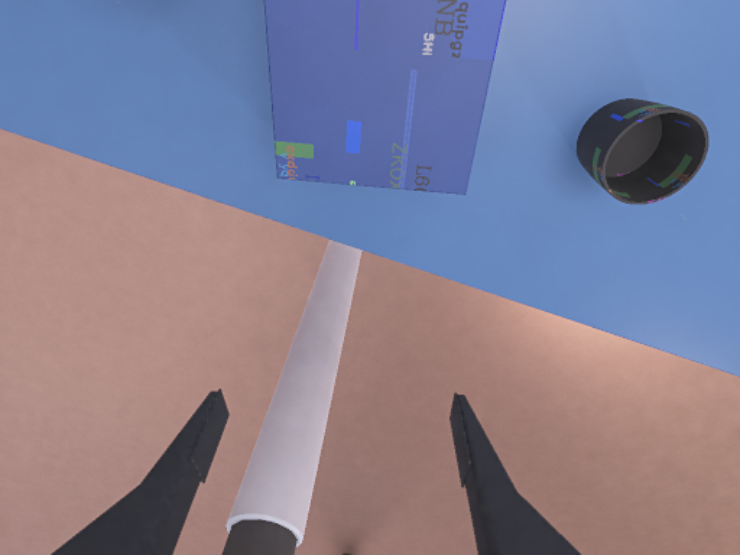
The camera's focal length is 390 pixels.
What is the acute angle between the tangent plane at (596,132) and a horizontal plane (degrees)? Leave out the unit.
87
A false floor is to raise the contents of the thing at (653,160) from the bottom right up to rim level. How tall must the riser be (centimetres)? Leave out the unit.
3.2
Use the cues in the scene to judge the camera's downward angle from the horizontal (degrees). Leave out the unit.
56
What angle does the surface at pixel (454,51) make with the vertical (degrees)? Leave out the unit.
90
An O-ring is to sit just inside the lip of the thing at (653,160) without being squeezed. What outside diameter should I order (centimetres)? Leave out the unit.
3.9
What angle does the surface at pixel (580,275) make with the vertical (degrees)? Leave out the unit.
90
